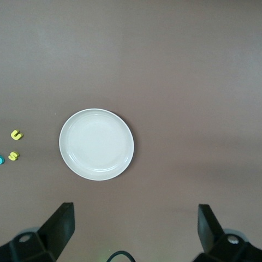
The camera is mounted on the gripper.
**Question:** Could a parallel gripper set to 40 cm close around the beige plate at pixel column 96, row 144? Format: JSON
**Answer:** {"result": true}

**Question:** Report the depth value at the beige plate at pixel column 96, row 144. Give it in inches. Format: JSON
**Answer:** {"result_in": 22.8}

